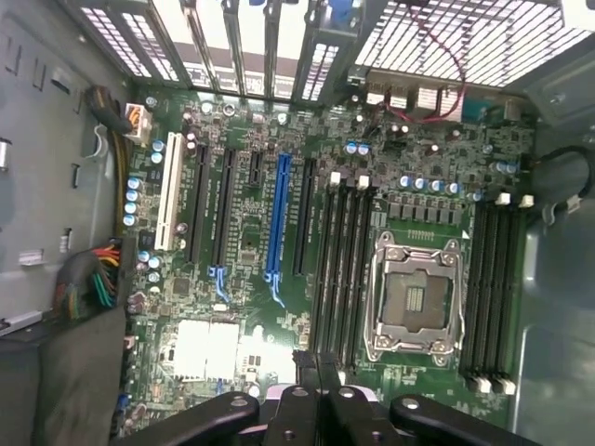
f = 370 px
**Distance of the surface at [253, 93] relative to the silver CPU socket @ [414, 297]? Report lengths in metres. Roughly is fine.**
0.20

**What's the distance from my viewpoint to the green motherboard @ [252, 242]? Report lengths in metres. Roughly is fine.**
0.28

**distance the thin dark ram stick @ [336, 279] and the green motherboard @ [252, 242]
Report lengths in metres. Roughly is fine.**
0.07

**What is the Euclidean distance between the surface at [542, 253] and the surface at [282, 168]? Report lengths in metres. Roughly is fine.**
0.22

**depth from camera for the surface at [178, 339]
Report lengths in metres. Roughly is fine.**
0.27

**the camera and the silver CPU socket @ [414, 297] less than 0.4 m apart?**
yes

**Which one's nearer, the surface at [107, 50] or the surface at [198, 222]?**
surface at [107, 50]

